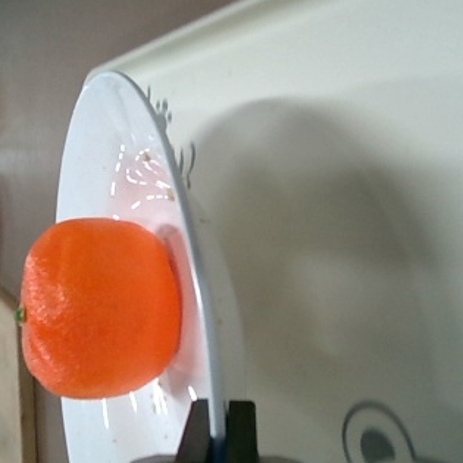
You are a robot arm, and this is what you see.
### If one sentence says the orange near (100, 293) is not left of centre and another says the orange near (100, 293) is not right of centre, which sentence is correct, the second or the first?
The second.

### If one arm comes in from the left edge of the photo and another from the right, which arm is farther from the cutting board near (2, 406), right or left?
Right.

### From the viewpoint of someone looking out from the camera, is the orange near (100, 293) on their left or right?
Left.

